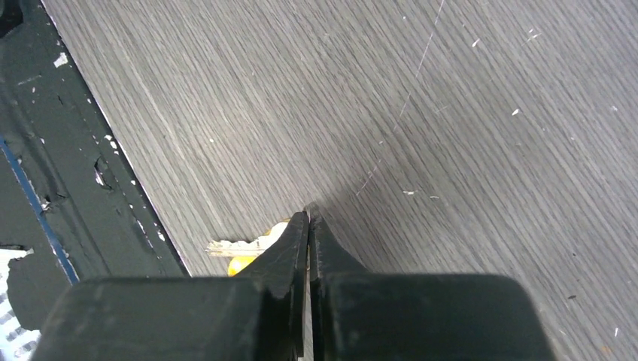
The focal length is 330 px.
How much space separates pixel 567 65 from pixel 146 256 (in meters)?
0.22

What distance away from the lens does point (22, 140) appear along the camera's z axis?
183 mm

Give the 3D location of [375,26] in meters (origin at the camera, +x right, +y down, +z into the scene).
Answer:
(0.028, -0.073, 0.149)

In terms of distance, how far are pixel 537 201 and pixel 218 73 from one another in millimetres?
159

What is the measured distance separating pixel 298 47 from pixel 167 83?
71 millimetres

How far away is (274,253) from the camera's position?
9.9 cm

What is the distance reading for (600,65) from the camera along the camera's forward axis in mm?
133

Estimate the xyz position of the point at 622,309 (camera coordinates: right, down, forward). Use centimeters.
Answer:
(12.7, 5.2, 13.3)

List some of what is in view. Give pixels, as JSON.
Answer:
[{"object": "yellow key", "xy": [241, 263]}]

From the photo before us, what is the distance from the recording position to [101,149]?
6.90 inches

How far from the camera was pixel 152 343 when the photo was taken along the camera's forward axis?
3.1 cm

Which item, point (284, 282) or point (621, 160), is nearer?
point (284, 282)

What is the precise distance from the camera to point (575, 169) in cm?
13.5

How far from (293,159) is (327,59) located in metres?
0.05

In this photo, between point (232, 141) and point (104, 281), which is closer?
point (104, 281)

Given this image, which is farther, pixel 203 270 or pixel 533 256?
pixel 203 270

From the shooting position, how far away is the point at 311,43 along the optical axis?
0.506ft

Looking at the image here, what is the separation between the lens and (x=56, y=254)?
7.07 inches
